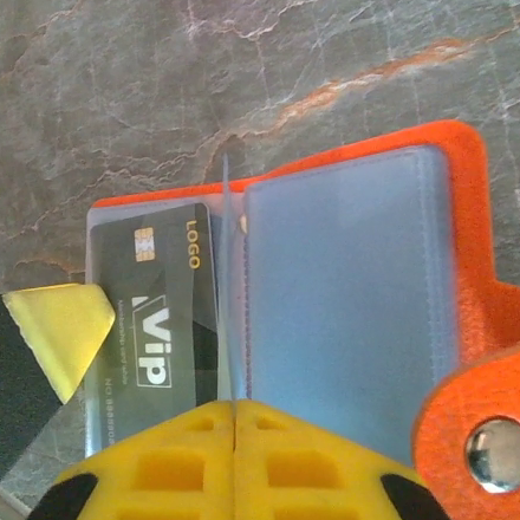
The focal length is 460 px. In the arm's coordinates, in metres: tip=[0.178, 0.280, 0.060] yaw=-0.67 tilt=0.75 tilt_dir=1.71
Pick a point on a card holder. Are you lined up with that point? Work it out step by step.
Card holder: at (466, 207)
Where the gripper would land, going straight down: (306, 390)
Offset right in the image ~ 0.037 m
Offset up in the image ~ 0.046 m
Image right, in the arm's axes = (cos(yaw), sin(yaw)) = (cos(-0.67), sin(-0.67)) = (0.784, -0.621)
Image up, in the arm's axes = (-sin(yaw), cos(yaw)) = (0.621, 0.784)
Move = offset right * image right + offset up * image up = 0.037 * (0.784, -0.621) + 0.046 * (0.621, 0.784) = (0.058, 0.013) m
New position = tip + move = (0.178, 0.280) + (0.058, 0.013) = (0.236, 0.293) m
Distance to move = sqrt(0.058**2 + 0.013**2) = 0.059 m
Lined up (within 0.02 m)? 0.059 >= 0.02, so no
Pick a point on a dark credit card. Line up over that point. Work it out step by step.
Dark credit card: at (150, 313)
Where the gripper would land, going straight down: (306, 390)
Offset right in the image ~ -0.056 m
Offset up in the image ~ 0.017 m
Image right, in the arm's axes = (cos(yaw), sin(yaw)) = (cos(-0.67), sin(-0.67)) = (0.784, -0.621)
Image up, in the arm's axes = (-sin(yaw), cos(yaw)) = (0.621, 0.784)
Move = offset right * image right + offset up * image up = -0.056 * (0.784, -0.621) + 0.017 * (0.621, 0.784) = (-0.033, 0.048) m
New position = tip + move = (0.178, 0.280) + (-0.033, 0.048) = (0.145, 0.328) m
Distance to move = sqrt((-0.033)**2 + 0.048**2) = 0.058 m
Lined up to begin with (within 0.02 m)? 0.058 >= 0.02, so no
